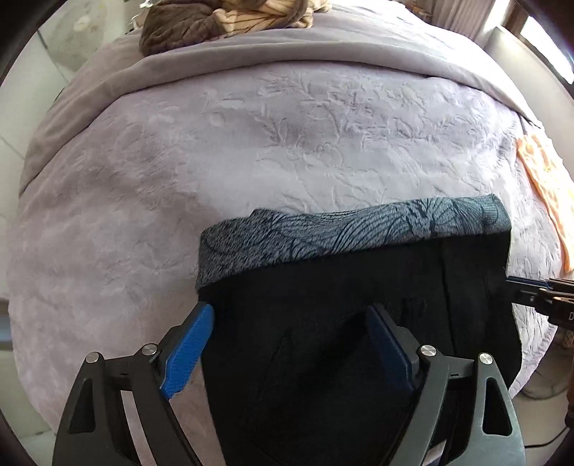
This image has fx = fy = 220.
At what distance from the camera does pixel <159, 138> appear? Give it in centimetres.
20.8 centimetres.
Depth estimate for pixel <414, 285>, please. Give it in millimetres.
121 millimetres.
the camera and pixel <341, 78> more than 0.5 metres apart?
No.
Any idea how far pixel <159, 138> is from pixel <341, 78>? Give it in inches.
10.0 inches.
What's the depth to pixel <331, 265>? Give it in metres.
0.115 metres.
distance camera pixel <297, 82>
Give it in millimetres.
238 millimetres.
